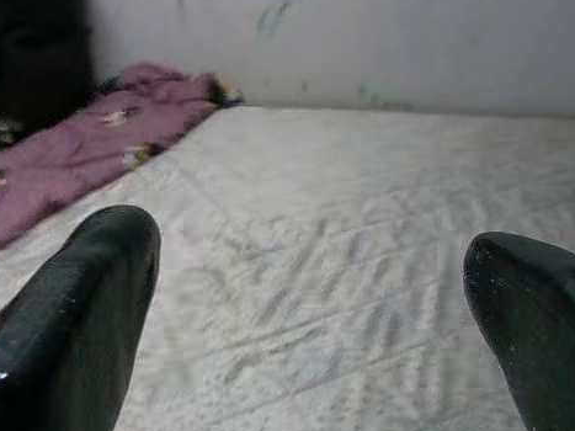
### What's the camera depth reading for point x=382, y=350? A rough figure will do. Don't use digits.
six hundred twenty millimetres

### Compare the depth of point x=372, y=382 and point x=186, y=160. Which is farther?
point x=186, y=160

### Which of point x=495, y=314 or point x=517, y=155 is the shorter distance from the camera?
point x=495, y=314

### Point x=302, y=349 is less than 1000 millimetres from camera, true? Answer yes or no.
yes

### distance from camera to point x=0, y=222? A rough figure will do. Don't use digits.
nine hundred forty-three millimetres

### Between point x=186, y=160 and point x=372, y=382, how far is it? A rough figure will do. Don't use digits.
eight hundred thirty-nine millimetres

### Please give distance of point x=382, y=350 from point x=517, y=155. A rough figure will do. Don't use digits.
seven hundred fifty-six millimetres

